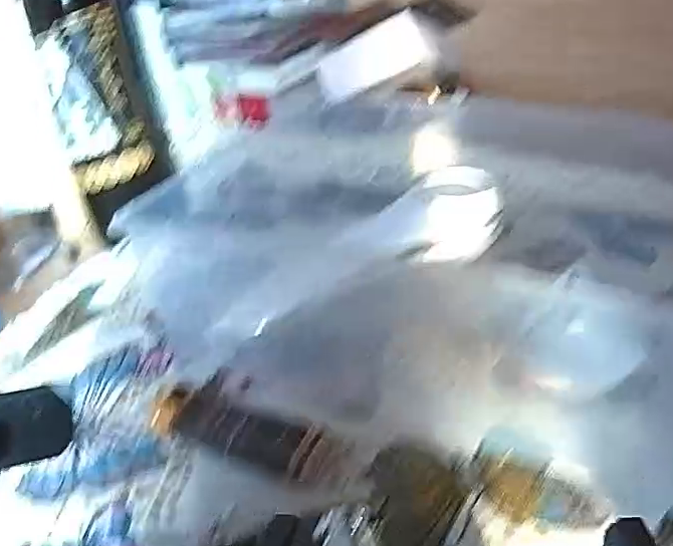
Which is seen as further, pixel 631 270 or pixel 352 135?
pixel 352 135

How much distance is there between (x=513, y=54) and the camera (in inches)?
15.67

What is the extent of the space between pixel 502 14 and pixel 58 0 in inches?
11.24

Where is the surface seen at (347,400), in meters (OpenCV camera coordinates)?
(0.004, 0.048, 0.229)

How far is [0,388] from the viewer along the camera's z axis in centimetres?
28.2

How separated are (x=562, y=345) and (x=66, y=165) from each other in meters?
0.34

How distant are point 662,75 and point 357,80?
0.20 m

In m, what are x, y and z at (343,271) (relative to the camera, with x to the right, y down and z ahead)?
(0.002, 0.000, 0.187)

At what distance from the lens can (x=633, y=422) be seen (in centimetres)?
16.8

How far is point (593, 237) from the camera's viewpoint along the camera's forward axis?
30.5cm

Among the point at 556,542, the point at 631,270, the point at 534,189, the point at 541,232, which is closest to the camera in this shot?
the point at 556,542

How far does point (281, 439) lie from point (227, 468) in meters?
0.03

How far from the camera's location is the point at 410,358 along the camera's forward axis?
0.23 m

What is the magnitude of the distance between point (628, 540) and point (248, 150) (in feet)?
0.84

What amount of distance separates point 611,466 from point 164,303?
186 mm

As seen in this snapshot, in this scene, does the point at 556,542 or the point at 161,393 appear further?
the point at 161,393

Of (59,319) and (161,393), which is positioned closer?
(161,393)

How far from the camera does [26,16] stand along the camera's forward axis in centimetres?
33.8

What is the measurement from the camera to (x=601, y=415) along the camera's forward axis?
17.6 cm

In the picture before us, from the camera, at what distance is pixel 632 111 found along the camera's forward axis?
372 mm

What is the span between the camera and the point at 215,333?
25.1cm

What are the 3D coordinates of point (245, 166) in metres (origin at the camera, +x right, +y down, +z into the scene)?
(-0.046, -0.054, 0.306)

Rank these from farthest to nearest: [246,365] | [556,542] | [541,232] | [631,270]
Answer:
[541,232]
[631,270]
[246,365]
[556,542]
